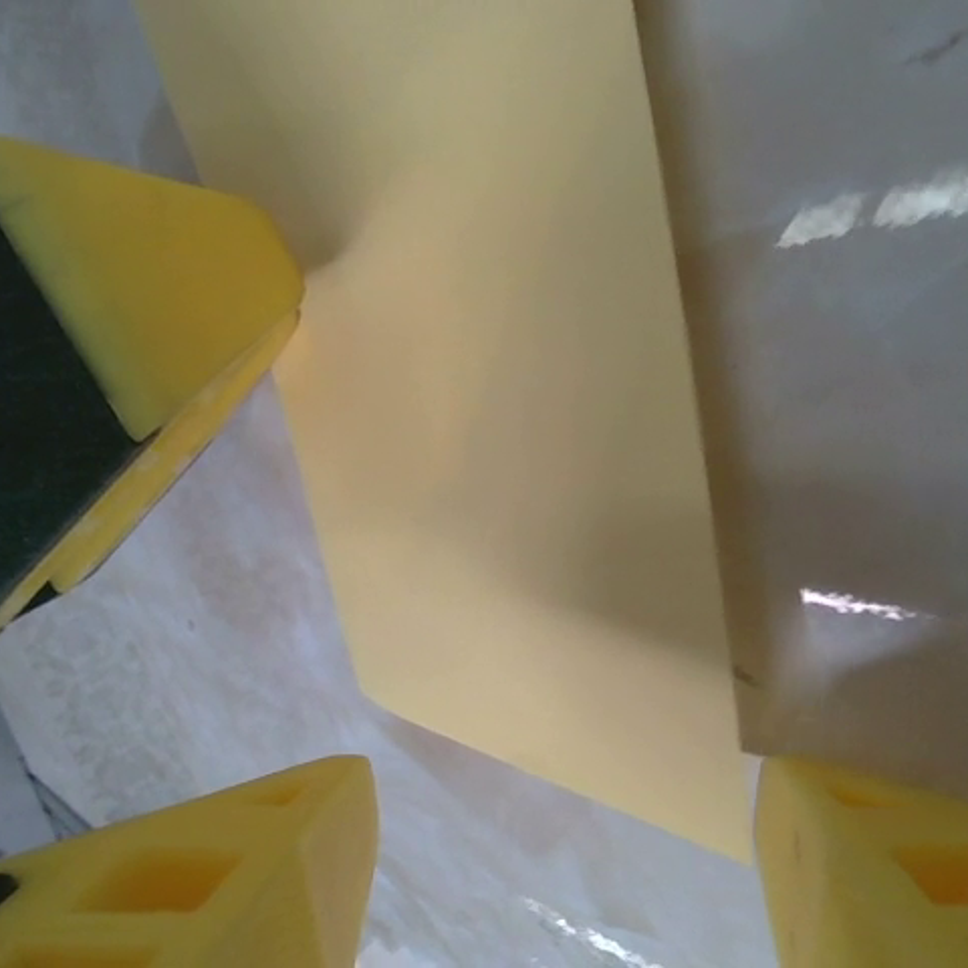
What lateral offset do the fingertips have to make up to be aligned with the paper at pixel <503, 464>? 9mm to the left
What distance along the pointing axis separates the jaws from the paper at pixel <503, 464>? 37mm
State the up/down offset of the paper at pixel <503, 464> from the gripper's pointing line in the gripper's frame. 26mm up
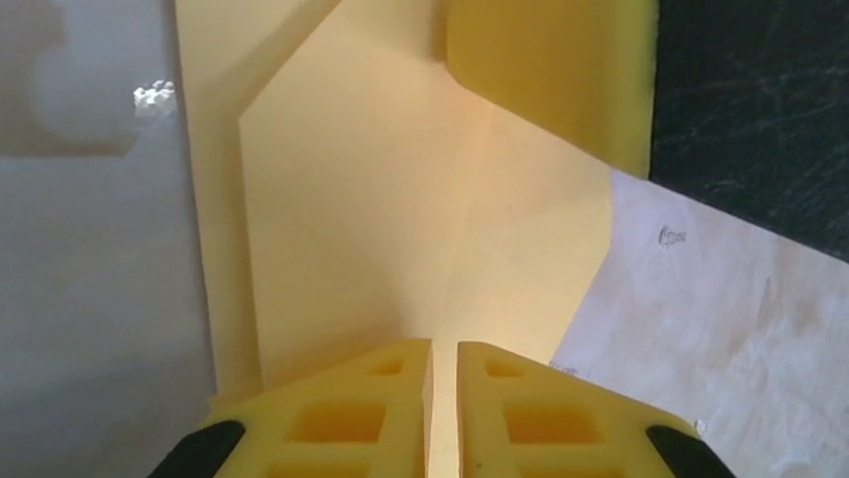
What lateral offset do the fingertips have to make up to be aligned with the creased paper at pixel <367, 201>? 14mm to the left
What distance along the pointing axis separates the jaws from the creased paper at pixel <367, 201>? 14mm
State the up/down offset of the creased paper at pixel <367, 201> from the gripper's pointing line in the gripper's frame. 24mm up
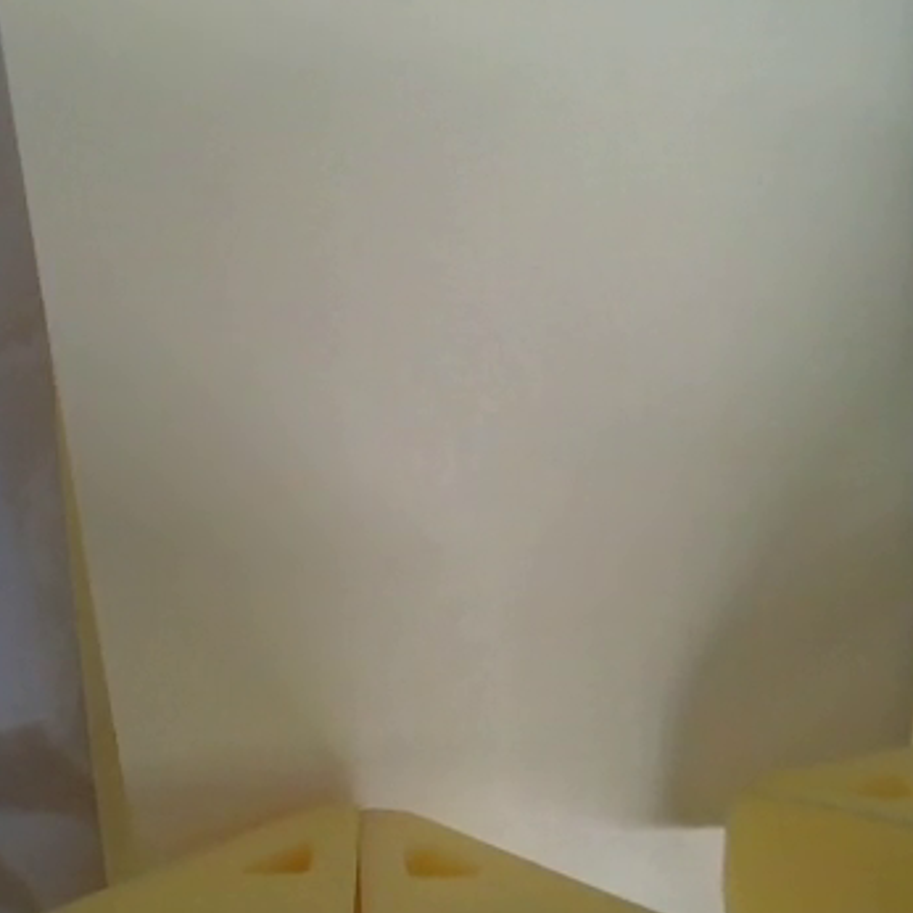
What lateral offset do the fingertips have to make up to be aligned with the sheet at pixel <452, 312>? 8mm to the right
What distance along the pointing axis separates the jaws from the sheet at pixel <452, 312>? 22mm
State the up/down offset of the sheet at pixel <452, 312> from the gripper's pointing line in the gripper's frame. 44mm up
